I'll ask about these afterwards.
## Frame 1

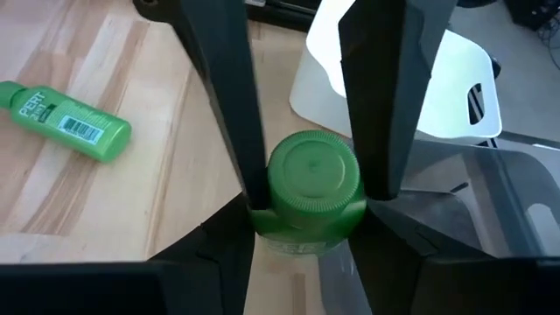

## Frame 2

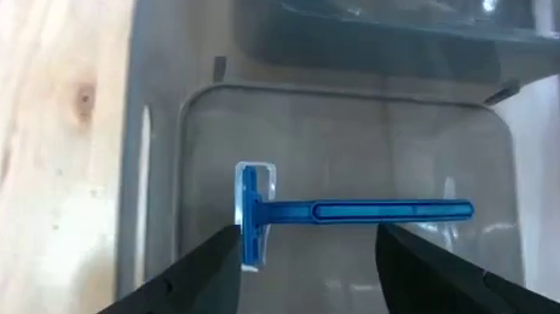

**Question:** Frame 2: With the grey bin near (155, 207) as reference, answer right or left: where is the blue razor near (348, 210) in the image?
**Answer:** Right

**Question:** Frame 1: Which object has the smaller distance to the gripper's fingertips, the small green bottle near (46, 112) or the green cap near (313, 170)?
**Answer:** The green cap

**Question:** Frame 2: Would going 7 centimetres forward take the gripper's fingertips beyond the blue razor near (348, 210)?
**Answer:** Yep

